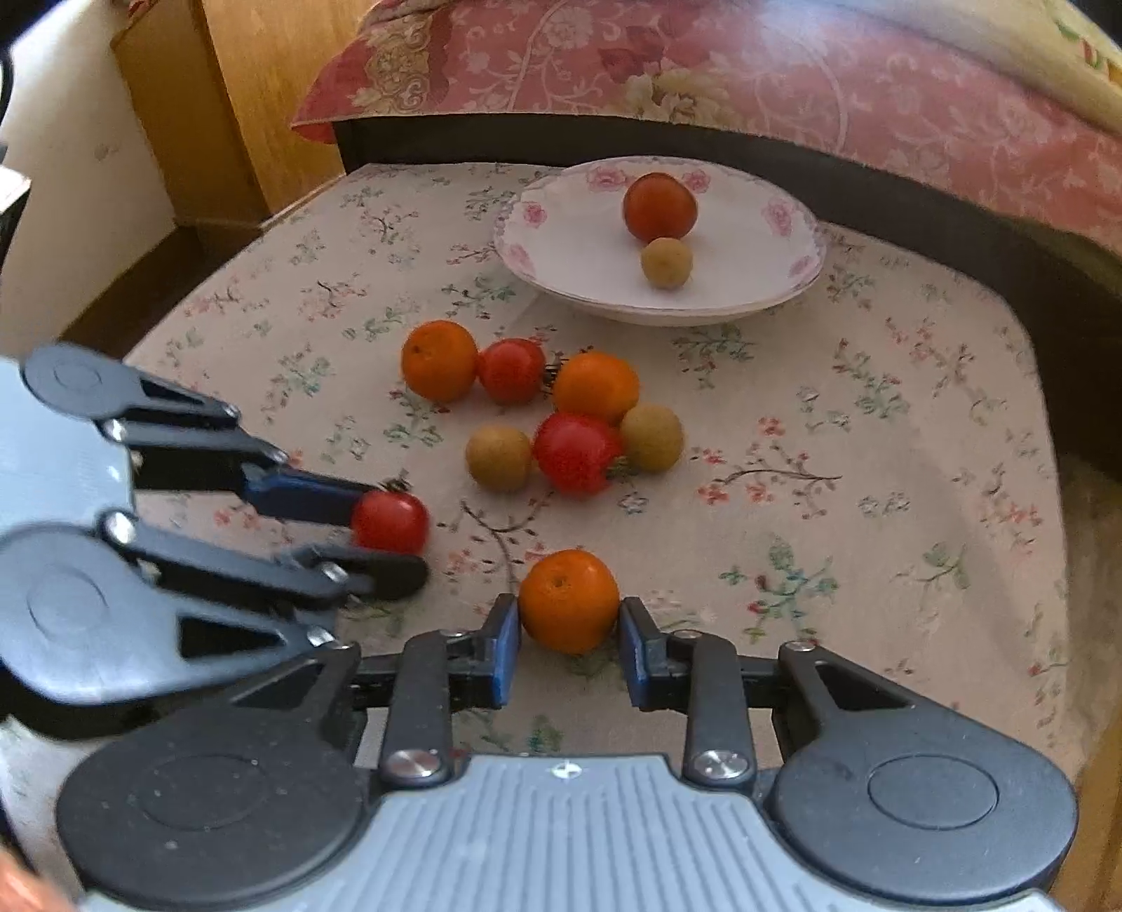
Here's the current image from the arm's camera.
Question: If you ran np.fliplr on the photo, which side would the floral cloth at (x=859, y=495) appear on, left or right?
Answer: Left.

Question: Which way, left or right, should the floral cloth at (x=859, y=495) be pushed, as seen from the camera, to bring it to the middle of the picture?
Answer: Left.

Question: Where should a highlight box go to cover the white floral plate at (x=757, y=245), left or right?
Answer: Right.

